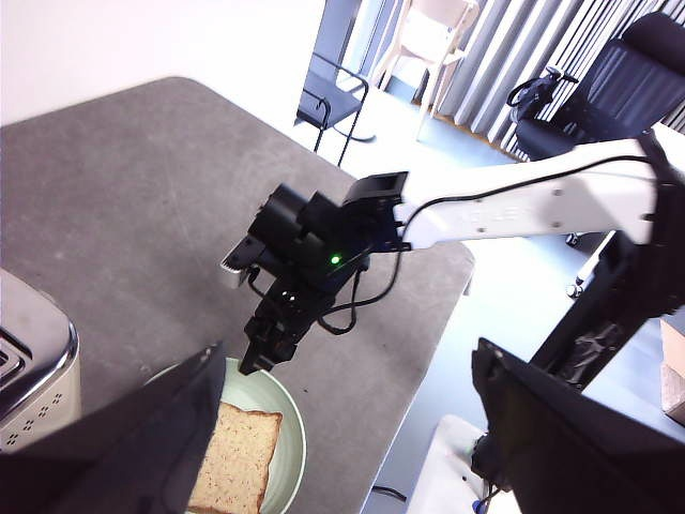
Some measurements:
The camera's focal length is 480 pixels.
(1) Move the end effector until it points at the bread near (233, 471) — how far in each direction, sideways and vertical? Give it in centimeters.
Solution: left 11.4cm; down 29.1cm
(2) what's the forward distance to the bread near (233, 471) from the fingertips along the gripper's axis
Give it in centimeters.
Solution: 25.8cm
(3) Is the toaster near (39, 339) right of the gripper or left of it?
Solution: left
(4) What is the projected distance from the fingertips to the toaster near (39, 339) along the approach direction? Give it in centimeters.
Solution: 21.5cm
